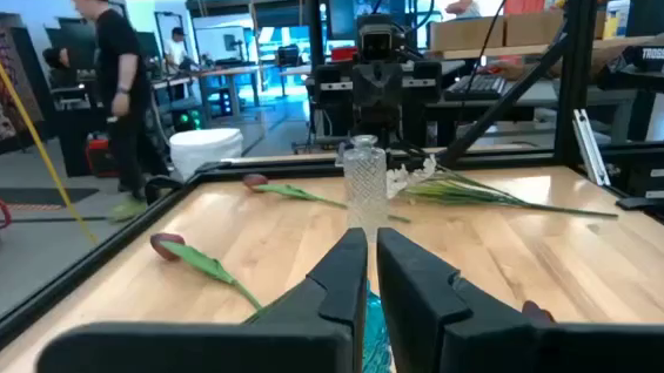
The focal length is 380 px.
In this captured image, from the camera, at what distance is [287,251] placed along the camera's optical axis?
49.6cm

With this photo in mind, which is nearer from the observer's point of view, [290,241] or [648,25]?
[290,241]

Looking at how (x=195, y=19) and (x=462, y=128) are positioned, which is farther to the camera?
(x=195, y=19)

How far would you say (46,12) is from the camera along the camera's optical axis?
4.886 m

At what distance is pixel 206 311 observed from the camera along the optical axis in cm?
39.1

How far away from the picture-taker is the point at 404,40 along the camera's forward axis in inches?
23.59

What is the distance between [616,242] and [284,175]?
21.82 inches

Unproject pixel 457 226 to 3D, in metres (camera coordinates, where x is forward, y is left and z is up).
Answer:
(0.519, -0.172, -0.056)

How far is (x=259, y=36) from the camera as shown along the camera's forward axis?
5311 millimetres

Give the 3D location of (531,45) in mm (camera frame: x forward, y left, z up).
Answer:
(2301, -1227, 870)

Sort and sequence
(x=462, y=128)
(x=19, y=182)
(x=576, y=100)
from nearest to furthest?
(x=576, y=100) < (x=462, y=128) < (x=19, y=182)

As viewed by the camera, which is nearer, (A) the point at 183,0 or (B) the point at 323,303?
(B) the point at 323,303

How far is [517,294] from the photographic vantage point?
0.373 m

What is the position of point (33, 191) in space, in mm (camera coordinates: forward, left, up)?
(3562, 2792, -49)

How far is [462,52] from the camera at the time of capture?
2.375m

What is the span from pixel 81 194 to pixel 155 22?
2.812 metres

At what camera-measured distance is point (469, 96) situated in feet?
3.552

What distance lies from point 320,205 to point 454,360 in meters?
0.580

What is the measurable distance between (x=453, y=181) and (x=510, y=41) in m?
2.137

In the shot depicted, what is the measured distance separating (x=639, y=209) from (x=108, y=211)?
3.265 meters

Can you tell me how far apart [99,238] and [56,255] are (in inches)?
9.75

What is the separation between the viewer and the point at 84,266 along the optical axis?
0.475 m

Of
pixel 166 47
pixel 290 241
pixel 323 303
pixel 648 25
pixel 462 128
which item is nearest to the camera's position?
pixel 323 303
